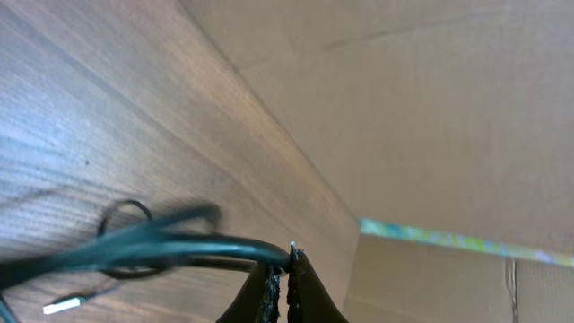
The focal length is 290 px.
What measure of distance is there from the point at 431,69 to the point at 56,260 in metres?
0.490

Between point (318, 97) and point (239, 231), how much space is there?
0.903 ft

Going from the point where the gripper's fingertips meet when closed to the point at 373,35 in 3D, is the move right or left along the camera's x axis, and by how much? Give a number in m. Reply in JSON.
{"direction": "right", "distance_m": 0.108}

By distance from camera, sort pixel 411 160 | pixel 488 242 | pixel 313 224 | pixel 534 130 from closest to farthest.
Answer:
pixel 534 130 < pixel 411 160 < pixel 313 224 < pixel 488 242

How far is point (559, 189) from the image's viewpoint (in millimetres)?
498

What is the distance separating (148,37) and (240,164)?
0.793ft

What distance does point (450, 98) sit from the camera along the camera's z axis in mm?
409

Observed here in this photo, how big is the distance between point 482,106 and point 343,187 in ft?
1.434

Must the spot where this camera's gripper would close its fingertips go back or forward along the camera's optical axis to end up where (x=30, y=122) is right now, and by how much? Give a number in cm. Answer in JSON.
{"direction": "forward", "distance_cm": 18.6}

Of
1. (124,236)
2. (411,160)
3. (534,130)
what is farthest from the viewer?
(411,160)

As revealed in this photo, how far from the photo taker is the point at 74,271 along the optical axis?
12.37 inches

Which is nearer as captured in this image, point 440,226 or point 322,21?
point 322,21

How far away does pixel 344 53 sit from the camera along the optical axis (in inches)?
15.87

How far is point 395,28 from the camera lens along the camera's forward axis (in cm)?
34.7

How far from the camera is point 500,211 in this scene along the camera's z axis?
630 mm

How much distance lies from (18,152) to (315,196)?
581mm

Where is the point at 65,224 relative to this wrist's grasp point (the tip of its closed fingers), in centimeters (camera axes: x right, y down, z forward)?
(-23.6, 3.3, 21.1)

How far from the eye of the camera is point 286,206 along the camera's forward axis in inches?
25.24

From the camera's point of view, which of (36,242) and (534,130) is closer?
(36,242)

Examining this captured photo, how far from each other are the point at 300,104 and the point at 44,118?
36.7cm

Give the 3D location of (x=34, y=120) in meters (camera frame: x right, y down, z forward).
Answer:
(-0.249, -0.041, 0.283)

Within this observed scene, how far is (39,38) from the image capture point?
0.285 meters

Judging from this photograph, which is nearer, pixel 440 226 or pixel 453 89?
pixel 453 89

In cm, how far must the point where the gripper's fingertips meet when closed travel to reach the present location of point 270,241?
52.1

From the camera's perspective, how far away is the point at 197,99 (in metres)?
0.442

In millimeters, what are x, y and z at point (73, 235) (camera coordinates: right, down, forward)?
(-233, 80, 313)

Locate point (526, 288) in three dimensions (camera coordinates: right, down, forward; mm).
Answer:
(603, 321, 731)
